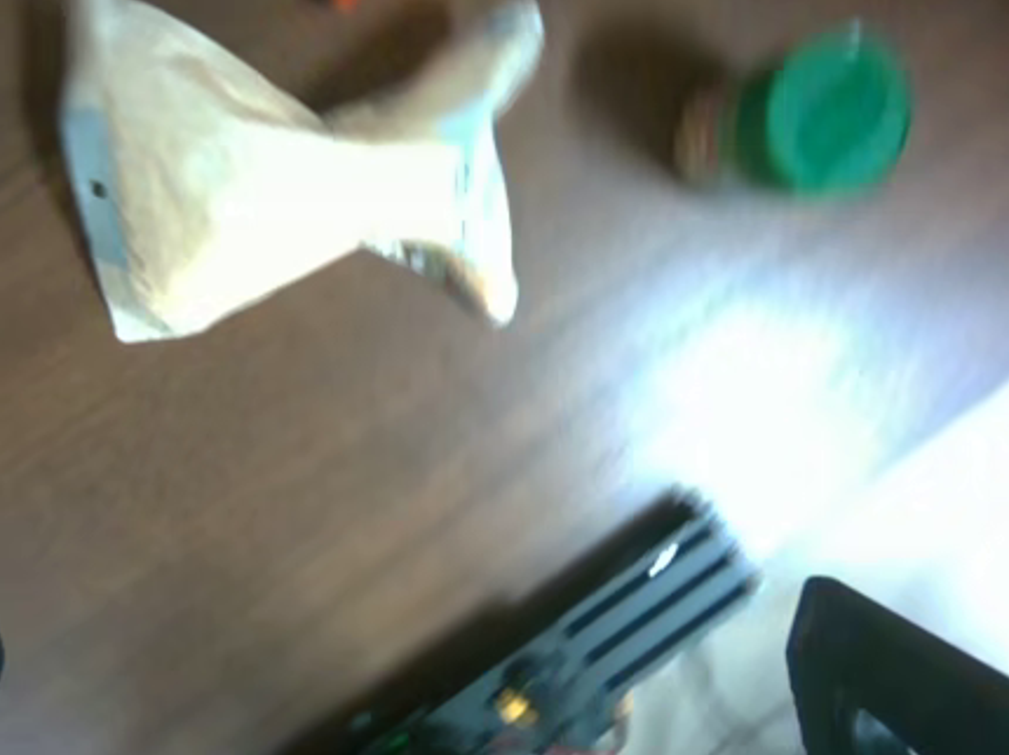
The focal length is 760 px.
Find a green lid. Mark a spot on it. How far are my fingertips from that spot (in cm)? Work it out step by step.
Where the fingertips would meet: pixel (400, 619), depth ≈ 9.5 cm
Green lid: pixel (822, 111), depth ≈ 31.1 cm
Forward = object depth - fingertip depth = 31.1 - 9.5 = 21.6 cm
Right of the fingertips ≈ 17.3 cm
Down from the fingertips ≈ -12.9 cm
Total distance = √(forward² + right² + down²) = √(21.6² + 17.3² + (-12.9)²) = 30.5 cm
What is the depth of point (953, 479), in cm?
43.7
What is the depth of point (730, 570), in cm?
40.6
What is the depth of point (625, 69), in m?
0.383
